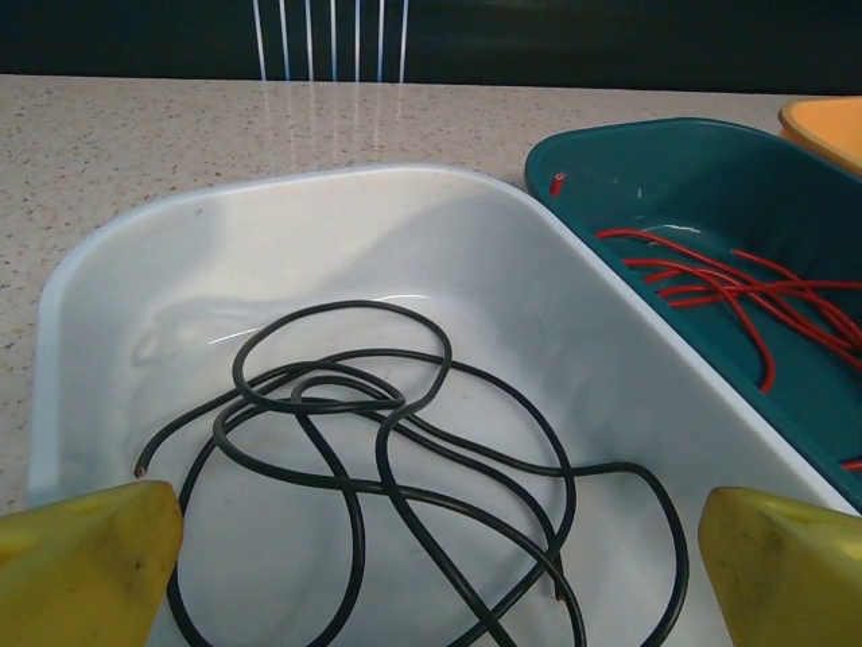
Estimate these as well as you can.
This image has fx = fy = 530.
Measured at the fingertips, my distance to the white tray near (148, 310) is 13.5 centimetres.
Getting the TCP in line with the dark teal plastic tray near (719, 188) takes 15.5 centimetres right and 0.8 centimetres up.
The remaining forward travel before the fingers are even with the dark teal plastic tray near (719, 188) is 22.6 centimetres.
